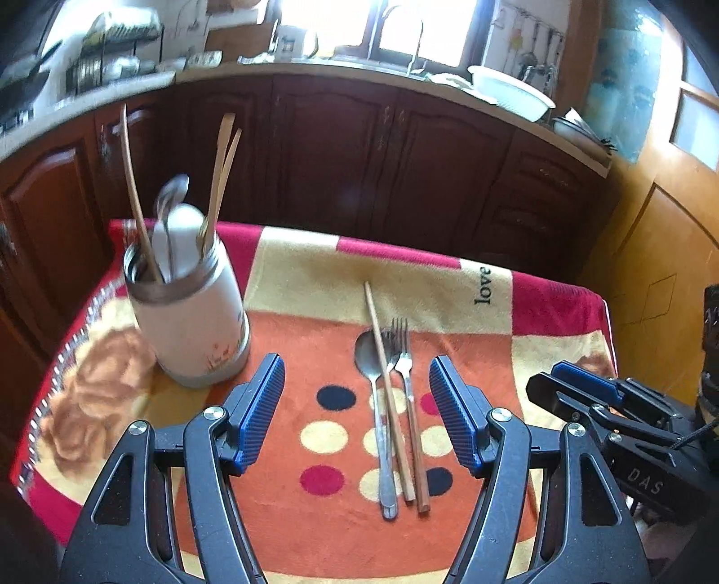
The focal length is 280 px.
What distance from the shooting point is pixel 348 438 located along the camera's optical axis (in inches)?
8.83

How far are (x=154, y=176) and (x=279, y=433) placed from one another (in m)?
1.030

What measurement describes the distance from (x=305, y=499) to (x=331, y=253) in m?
0.262

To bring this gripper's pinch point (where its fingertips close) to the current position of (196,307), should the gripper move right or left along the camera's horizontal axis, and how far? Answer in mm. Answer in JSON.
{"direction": "left", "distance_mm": 114}

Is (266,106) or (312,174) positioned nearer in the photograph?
(266,106)

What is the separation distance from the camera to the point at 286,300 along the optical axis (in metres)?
0.310

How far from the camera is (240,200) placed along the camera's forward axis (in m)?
0.994

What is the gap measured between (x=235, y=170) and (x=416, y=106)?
2.240 feet

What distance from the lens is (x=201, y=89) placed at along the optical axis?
2.158 feet

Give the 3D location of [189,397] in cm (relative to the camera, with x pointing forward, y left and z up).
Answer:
(21.8, 15.9, -9.9)

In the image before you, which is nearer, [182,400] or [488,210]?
[182,400]

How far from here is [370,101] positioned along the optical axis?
72.1 cm

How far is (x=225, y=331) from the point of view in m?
0.211

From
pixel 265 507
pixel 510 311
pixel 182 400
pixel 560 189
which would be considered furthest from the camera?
pixel 560 189

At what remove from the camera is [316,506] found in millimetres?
174

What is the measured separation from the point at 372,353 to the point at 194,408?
189mm

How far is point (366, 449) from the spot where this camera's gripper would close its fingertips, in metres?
0.136

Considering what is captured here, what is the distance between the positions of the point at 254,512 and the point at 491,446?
200mm

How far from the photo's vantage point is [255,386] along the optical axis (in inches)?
3.63

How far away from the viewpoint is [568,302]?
13.87 inches

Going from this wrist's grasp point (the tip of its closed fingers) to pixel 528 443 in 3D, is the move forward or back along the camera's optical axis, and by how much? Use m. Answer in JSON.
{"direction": "back", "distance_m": 0.070}

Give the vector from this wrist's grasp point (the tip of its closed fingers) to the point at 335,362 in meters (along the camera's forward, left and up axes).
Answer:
(0.149, 0.020, -0.035)

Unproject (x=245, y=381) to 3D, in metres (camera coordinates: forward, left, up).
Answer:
(0.246, 0.107, -0.085)

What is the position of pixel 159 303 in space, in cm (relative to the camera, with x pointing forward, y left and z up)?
(15.6, 13.4, -0.6)

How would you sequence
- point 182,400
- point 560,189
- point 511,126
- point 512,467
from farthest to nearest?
1. point 560,189
2. point 511,126
3. point 182,400
4. point 512,467

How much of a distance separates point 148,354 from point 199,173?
0.942 meters

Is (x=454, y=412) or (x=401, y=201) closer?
(x=454, y=412)
